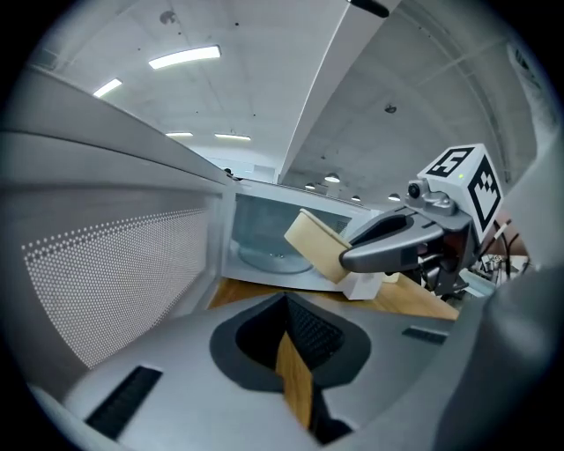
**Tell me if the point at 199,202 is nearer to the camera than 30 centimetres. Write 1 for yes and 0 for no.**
1

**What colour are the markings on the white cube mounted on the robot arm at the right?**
The markings on the cube are black.

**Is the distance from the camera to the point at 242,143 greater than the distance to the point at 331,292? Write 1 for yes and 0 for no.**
1

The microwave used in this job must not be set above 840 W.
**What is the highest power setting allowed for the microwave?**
840 W

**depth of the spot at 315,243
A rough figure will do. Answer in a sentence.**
The estimated depth of the spot at 315,243 from the camera is 15 centimetres.

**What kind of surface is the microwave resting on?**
A wooden surface

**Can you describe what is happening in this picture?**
A wrist camera looks past its own gripper at an open microwave, while another robot gripper on the right holds a beige object in front of it.

